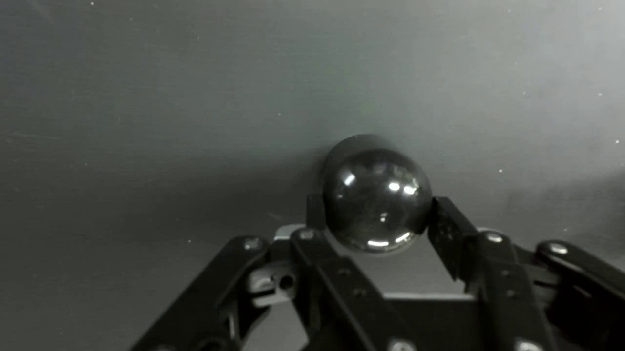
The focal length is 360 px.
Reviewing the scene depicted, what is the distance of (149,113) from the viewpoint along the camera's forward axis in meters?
0.189

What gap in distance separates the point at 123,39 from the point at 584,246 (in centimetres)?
28.6

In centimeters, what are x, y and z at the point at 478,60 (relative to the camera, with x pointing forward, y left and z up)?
(18.6, -8.5, 6.1)

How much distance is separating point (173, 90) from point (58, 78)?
5.8 cm

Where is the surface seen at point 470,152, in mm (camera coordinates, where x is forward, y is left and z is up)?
(200, -87, 14)

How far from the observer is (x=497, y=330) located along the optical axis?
0.075 meters

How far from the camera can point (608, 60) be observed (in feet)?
0.617

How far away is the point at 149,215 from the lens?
205 millimetres

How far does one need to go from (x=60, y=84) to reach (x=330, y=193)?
150 mm

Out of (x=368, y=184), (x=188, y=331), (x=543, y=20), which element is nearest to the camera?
(x=188, y=331)

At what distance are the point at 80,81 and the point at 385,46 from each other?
15.7 cm

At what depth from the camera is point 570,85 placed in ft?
0.627

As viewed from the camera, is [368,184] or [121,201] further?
[121,201]

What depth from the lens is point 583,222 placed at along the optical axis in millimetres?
214

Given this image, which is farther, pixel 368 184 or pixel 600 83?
pixel 600 83

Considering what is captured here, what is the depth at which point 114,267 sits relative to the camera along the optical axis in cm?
21.4

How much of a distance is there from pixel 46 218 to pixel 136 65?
10.4 cm

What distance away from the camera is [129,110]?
18.9cm

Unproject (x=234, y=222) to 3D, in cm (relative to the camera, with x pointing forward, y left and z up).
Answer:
(20.8, 4.6, -2.6)

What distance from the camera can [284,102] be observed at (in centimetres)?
18.9

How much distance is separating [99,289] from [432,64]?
0.232 metres

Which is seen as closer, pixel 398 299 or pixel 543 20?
pixel 398 299

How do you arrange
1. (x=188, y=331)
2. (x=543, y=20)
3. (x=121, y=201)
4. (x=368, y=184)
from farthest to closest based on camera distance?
1. (x=121, y=201)
2. (x=543, y=20)
3. (x=368, y=184)
4. (x=188, y=331)
